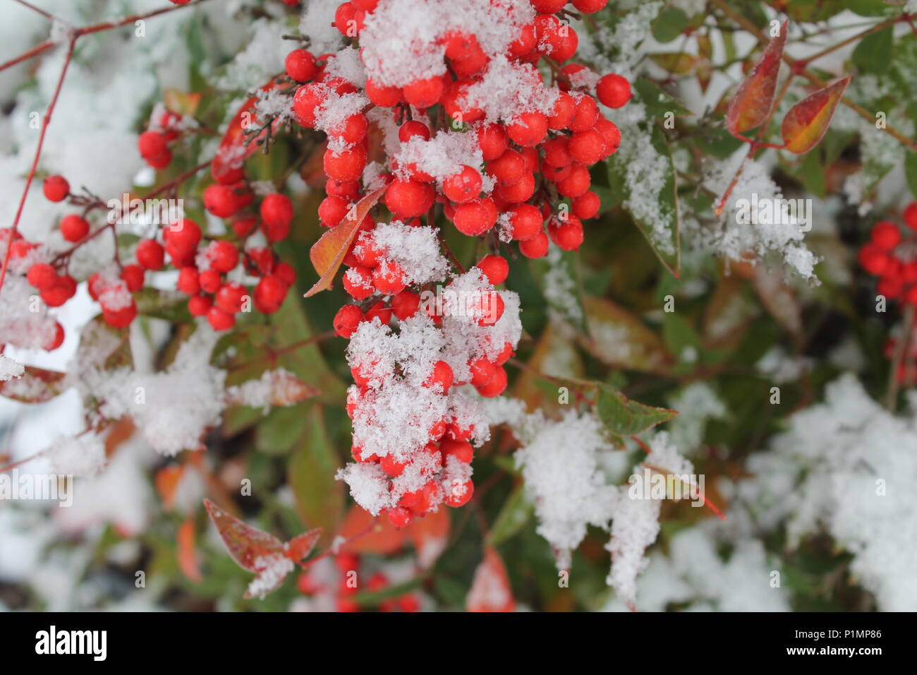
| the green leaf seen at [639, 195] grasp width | 14 mm |
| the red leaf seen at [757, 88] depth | 205 mm |
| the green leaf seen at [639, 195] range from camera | 230 mm |
